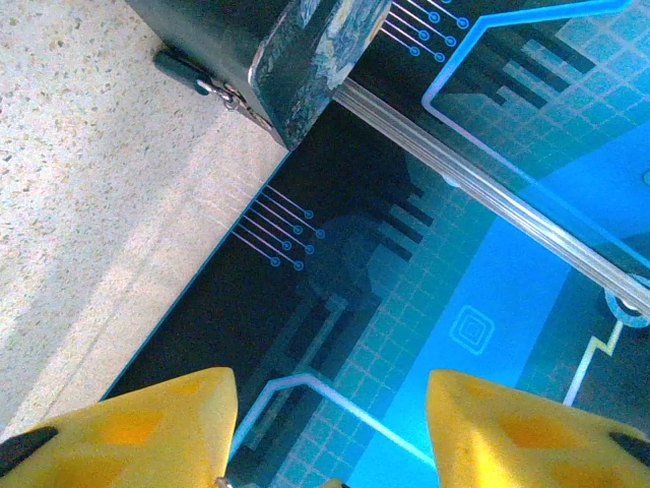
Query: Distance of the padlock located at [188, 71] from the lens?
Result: 210 mm
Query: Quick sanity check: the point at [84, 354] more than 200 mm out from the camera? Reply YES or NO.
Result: YES
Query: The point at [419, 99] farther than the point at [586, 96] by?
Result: 184 mm
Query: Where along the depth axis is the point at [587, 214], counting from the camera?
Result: 729 mm
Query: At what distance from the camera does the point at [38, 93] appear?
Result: 159 mm
